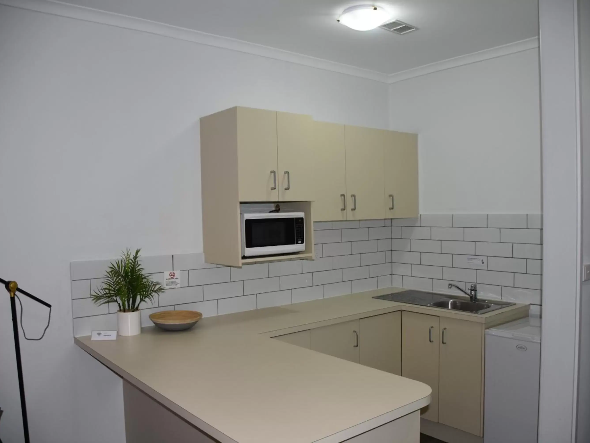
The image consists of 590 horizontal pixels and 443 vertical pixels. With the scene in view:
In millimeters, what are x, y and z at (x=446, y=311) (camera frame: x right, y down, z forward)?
(1042, 617, 3461)

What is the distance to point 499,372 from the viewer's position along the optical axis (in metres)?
3.17

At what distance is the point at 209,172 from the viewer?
3.25 m

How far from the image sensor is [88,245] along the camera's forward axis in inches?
115

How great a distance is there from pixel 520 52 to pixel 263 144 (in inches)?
79.7

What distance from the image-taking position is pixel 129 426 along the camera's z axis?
296cm

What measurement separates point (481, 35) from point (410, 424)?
2.65m

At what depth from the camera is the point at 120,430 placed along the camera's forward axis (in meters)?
3.02

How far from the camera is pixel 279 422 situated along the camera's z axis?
1.61m

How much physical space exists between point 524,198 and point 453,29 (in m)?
1.30

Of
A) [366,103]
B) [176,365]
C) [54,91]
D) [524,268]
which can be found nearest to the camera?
[176,365]

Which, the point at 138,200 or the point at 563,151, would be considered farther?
the point at 138,200

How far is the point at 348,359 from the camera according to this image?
3422mm

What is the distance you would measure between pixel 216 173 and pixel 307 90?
117cm

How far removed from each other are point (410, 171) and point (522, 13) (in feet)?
4.98

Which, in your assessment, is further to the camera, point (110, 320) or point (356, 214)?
point (356, 214)

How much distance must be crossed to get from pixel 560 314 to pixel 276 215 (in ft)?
5.50

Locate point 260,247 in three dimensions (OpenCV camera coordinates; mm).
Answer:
(-209, 157, 3127)

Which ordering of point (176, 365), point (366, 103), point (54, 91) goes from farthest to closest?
point (366, 103)
point (54, 91)
point (176, 365)

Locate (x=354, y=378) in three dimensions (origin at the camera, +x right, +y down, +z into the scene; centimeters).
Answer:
(24, 62, 200)

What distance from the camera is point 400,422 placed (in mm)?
1842

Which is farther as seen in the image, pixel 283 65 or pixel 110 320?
pixel 283 65

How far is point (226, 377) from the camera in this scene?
2.08m
